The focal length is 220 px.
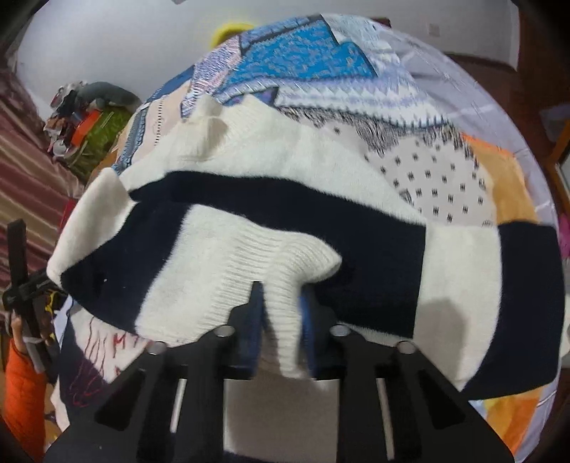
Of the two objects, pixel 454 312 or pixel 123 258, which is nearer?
pixel 454 312

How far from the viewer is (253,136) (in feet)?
0.581

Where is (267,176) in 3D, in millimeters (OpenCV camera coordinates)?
(-9, -47, 169)

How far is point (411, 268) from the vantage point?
14.0cm

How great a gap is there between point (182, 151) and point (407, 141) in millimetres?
222

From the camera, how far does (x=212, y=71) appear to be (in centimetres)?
42.7

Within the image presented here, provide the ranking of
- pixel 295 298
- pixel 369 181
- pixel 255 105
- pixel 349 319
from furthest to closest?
pixel 255 105 > pixel 369 181 > pixel 349 319 > pixel 295 298

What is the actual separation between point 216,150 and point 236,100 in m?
0.127

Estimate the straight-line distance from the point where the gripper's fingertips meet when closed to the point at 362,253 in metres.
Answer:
0.064

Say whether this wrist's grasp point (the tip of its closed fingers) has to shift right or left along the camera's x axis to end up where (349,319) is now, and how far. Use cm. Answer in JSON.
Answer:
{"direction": "right", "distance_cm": 4.6}

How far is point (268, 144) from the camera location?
0.175 meters

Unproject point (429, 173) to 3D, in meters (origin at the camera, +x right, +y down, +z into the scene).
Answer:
(0.143, -0.060, 0.167)

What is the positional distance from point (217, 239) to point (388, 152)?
173mm

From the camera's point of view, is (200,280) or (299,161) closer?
(200,280)

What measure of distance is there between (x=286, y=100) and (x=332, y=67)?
14.7 cm

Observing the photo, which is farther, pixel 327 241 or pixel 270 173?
pixel 270 173

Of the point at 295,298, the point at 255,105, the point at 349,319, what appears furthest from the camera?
the point at 255,105

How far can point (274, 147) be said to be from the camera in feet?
0.572

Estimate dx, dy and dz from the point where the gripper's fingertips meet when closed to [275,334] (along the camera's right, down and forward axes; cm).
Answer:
(-0.3, 1.1, -2.9)

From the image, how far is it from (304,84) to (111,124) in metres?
1.621

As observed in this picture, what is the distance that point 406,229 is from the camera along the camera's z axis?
15.1 centimetres

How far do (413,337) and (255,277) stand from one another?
4.70 inches

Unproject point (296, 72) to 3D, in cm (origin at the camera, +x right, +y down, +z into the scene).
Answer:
(2.8, -26.2, 28.0)

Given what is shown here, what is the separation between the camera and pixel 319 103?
0.212 meters

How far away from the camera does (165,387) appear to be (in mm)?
53

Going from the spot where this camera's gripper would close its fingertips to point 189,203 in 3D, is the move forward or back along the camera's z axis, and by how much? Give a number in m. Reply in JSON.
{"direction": "forward", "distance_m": 0.029}

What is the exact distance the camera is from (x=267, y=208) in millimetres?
156
